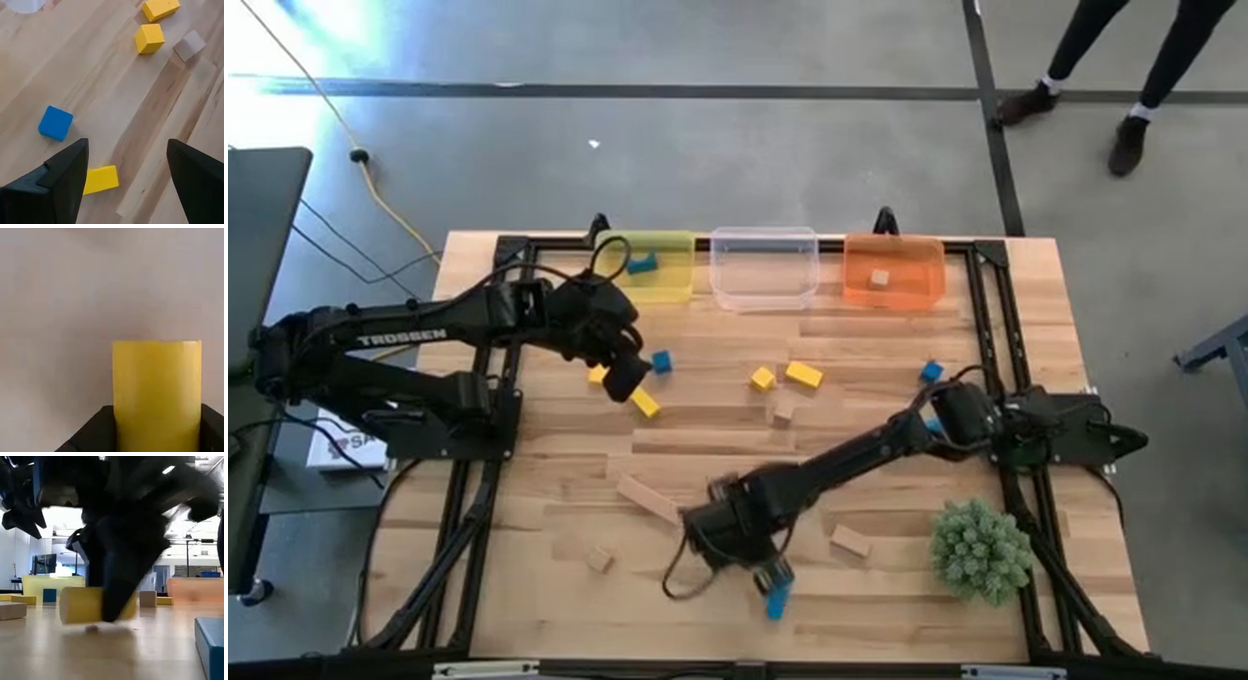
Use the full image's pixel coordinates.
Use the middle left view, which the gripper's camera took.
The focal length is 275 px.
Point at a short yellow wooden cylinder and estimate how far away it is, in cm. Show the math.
Position in the image: (156, 420)
Edge pixels: (117, 430), (199, 430)
Size in pixels = 199 - 117 = 82 px
Real size ≈ 2.6 cm
Depth = focal length × real size / size in pixels = 275 × 2.6 / 82 = 8.7 cm
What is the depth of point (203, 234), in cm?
10.8
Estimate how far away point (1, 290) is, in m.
0.112
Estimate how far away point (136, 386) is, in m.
0.083
